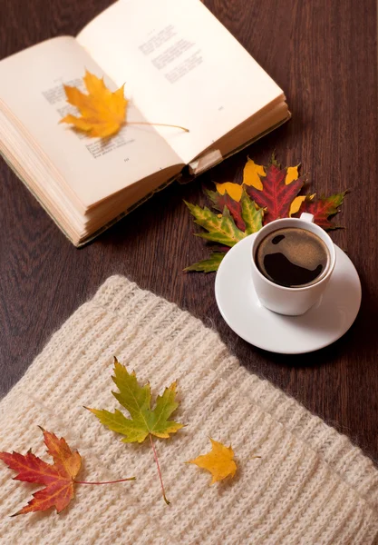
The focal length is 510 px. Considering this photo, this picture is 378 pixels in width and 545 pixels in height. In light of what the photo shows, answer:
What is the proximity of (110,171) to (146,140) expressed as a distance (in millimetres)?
87

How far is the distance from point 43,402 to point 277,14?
80 cm

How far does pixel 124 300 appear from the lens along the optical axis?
2.29ft

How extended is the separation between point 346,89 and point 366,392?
523 millimetres

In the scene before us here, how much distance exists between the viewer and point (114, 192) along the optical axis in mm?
773

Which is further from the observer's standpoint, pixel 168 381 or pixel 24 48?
pixel 24 48

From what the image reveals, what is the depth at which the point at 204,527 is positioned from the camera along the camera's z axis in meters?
0.58

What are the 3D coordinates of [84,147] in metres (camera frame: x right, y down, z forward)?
(-0.17, -0.20, 0.82)

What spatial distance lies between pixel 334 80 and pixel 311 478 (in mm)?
661

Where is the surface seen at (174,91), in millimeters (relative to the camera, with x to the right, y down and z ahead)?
(-24, -305, 866)

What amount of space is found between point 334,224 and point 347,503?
387 millimetres

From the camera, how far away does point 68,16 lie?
98cm

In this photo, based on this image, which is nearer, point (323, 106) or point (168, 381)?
point (168, 381)

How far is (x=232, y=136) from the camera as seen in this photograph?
829mm

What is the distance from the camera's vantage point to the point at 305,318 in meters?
0.69

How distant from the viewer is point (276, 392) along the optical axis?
66 centimetres

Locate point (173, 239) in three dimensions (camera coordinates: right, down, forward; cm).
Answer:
(-2, -5, 79)

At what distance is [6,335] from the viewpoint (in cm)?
73

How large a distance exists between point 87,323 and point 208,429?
20 centimetres

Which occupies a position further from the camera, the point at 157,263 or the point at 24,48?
the point at 24,48

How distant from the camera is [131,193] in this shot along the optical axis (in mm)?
800

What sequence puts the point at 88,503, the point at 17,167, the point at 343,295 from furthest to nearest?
the point at 17,167
the point at 343,295
the point at 88,503

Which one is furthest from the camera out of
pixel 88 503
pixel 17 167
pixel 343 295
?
pixel 17 167
